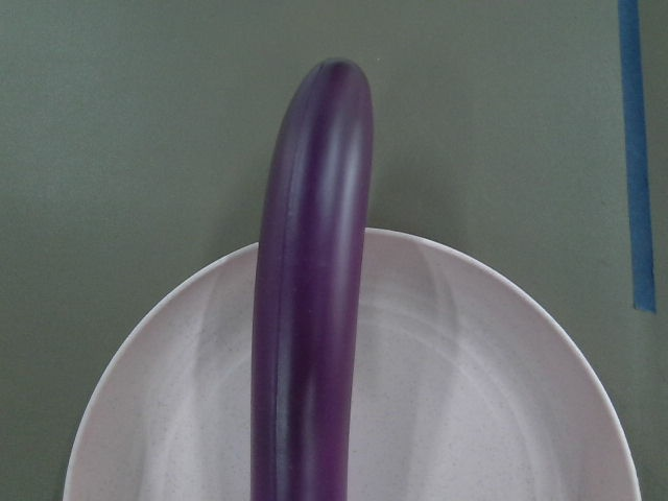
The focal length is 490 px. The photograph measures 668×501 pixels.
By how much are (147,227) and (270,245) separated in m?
0.114

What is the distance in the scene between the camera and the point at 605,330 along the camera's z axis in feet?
0.742

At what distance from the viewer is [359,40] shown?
27.1cm

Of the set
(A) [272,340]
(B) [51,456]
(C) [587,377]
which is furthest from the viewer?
(B) [51,456]

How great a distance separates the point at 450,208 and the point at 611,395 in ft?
0.369

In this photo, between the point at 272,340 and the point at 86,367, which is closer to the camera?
the point at 272,340

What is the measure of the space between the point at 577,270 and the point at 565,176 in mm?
48

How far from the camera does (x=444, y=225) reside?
0.798ft

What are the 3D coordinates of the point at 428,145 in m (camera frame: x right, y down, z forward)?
(0.049, -0.056, 0.254)

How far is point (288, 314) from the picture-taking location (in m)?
0.166

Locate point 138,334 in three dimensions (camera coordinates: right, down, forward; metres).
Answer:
(-0.085, 0.035, 0.211)

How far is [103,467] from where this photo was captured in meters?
0.209

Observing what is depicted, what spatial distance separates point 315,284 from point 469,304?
3.28 inches

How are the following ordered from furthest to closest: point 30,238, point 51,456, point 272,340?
1. point 30,238
2. point 51,456
3. point 272,340

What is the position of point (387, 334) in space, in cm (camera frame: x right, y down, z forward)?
(2.5, 3.8, 22.5)

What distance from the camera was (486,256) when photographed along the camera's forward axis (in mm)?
238

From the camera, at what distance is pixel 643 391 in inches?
8.60

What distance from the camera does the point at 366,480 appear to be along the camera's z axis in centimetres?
21.4

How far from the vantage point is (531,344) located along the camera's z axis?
0.205 meters

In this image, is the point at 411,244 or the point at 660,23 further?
the point at 660,23

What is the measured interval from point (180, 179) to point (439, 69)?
0.500 feet

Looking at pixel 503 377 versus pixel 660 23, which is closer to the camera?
pixel 503 377

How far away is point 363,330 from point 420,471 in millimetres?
66
